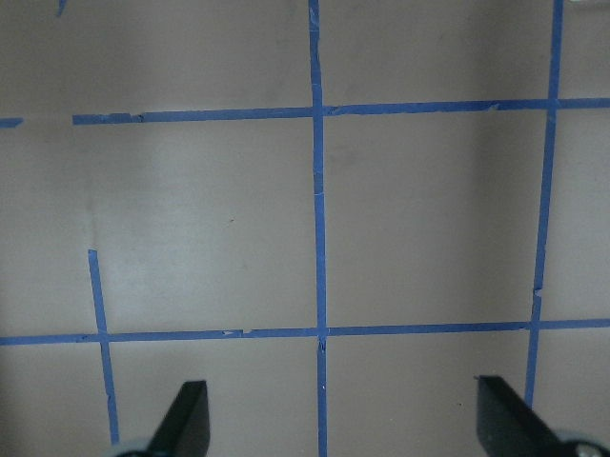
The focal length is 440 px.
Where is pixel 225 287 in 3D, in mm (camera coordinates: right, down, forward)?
(-93, 67, 482)

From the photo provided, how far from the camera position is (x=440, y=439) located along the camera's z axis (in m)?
0.52

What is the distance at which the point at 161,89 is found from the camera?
44.1 centimetres

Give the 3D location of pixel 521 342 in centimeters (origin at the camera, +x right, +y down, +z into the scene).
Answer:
(23.7, 13.1, 49.5)

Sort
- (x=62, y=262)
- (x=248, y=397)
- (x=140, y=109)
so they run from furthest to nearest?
(x=248, y=397) → (x=62, y=262) → (x=140, y=109)

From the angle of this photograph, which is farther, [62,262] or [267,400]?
[267,400]

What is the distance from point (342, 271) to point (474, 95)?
0.739ft

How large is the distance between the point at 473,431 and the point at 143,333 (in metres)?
0.40

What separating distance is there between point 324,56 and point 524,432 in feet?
1.29

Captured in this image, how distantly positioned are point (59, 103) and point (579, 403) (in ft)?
2.17

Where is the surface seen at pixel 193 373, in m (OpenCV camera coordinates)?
(-0.134, 0.169, 0.503)

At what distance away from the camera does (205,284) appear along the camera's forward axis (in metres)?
0.48

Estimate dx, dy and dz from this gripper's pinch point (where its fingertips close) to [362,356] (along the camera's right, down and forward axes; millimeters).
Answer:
(48, 88, 339)

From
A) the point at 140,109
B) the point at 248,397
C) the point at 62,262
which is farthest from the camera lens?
the point at 248,397

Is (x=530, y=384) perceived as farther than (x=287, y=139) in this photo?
Yes

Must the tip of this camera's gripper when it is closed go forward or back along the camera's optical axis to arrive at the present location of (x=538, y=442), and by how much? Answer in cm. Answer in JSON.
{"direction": "back", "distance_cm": 5.0}

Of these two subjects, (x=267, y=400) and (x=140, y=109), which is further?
(x=267, y=400)

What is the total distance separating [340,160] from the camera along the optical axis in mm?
455

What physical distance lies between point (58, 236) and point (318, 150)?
11.52 inches

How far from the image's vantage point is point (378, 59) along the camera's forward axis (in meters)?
0.43

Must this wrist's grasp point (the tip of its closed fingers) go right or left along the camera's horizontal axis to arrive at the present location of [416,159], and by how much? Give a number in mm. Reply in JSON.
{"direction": "right", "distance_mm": 98}

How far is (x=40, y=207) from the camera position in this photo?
0.47 metres

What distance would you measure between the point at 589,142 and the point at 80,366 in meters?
0.60

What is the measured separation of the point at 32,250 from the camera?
474mm

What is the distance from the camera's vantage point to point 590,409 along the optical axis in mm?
512

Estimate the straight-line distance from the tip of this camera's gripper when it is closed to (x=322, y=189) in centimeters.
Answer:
31.7

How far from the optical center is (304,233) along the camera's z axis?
47.0cm
